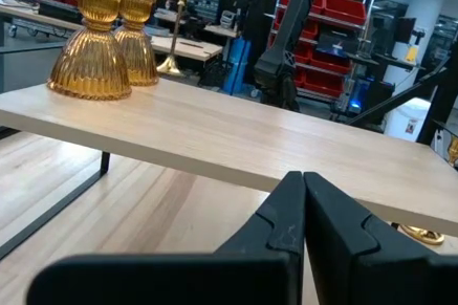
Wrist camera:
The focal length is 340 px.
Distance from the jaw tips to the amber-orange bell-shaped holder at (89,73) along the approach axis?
Approximately 188 mm
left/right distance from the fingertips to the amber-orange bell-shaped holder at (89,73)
Left by 166 mm
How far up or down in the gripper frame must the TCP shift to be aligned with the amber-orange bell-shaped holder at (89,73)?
Up by 3 mm
